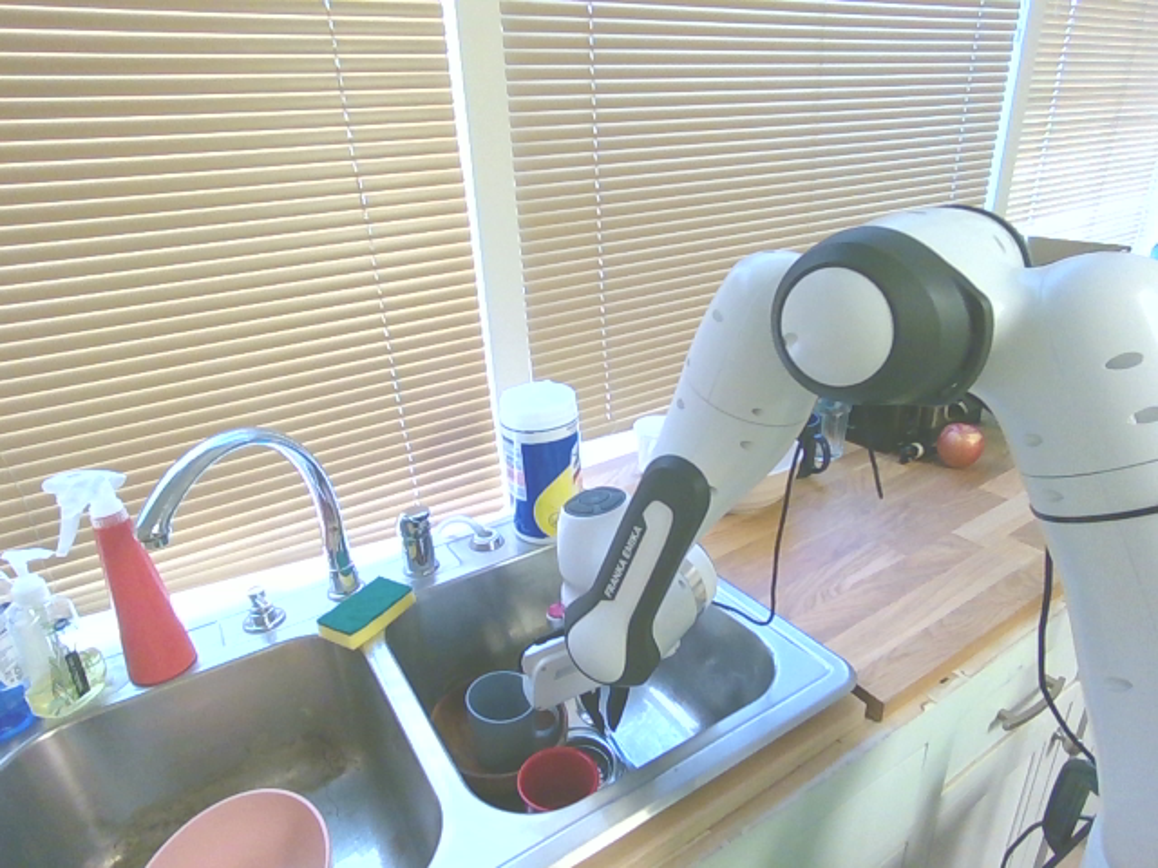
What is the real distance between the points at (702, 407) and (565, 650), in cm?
37.7
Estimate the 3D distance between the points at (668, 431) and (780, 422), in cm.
9.1
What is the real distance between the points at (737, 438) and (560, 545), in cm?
27.5
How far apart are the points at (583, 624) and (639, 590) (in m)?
0.08
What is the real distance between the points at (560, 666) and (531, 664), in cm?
3.3
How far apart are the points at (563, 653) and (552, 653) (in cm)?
1.2
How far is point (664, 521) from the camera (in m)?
0.58
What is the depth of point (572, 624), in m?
0.67
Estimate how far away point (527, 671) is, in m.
0.81
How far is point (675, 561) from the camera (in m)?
0.59
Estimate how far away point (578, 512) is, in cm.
74.1
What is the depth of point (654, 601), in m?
0.61
